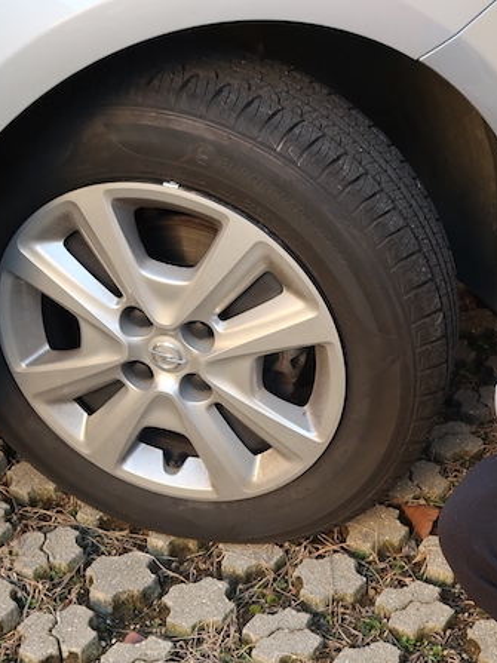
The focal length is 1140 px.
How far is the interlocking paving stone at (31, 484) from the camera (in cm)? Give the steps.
Opposite edges: (11, 467), (58, 504)
True size ≈ 11.2 cm
Size in the image = sqrt((58 - 11)^2 + (504 - 467)^2) = 60 px
Depth = focal length * true size / size in the image = 1140 * 11.2 / 60 = 212.8 cm
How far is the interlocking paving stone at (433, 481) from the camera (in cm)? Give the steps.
Opposite edges: (416, 461), (442, 500)
True size ≈ 8.8 cm
Size in the image = sqrt((442 - 416)^2 + (500 - 461)^2) = 47 px
Depth = focal length * true size / size in the image = 1140 * 8.8 / 47 = 213.4 cm
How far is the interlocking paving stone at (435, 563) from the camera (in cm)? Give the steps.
Opposite edges: (428, 536), (449, 586)
True size ≈ 9.2 cm
Size in the image = sqrt((449 - 428)^2 + (586 - 536)^2) = 54 px
Depth = focal length * true size / size in the image = 1140 * 9.2 / 54 = 194.2 cm
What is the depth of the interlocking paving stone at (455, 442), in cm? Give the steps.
Opposite edges: (428, 444), (484, 444)
True size ≈ 10.8 cm
Size in the image = 484 - 428 = 56 px
Depth = focal length * true size / size in the image = 1140 * 10.8 / 56 = 219.9 cm
